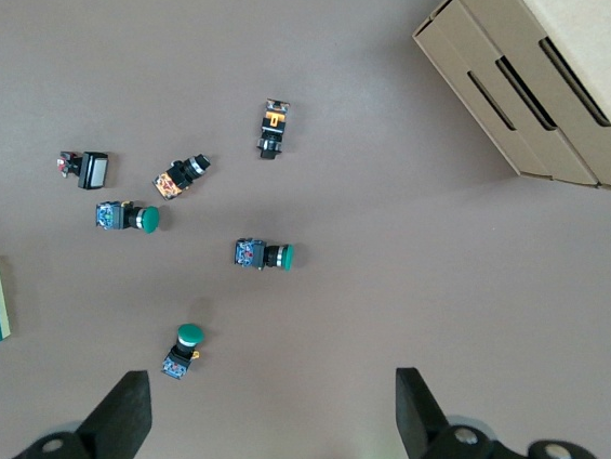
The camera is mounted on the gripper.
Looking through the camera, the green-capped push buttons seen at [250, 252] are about 579 mm away.
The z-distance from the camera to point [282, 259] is 583 mm.
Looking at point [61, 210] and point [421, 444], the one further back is point [61, 210].
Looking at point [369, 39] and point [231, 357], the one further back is point [231, 357].
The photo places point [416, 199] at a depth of 589 mm.
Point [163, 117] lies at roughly 569 mm from the camera.
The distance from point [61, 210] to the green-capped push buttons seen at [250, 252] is 285 mm.
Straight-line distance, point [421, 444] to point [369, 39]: 529 mm.
